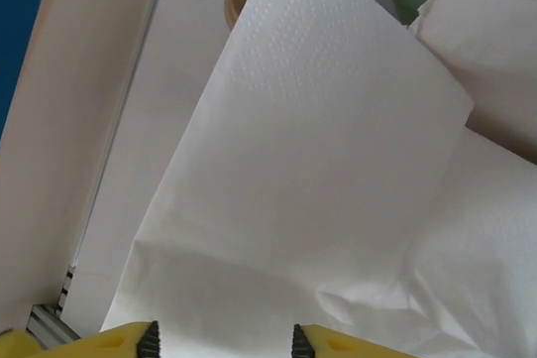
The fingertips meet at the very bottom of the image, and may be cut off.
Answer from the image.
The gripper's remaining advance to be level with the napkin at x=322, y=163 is 4.1 cm.
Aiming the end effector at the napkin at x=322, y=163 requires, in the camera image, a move up.
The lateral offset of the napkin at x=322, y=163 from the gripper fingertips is 2.9 cm to the right.
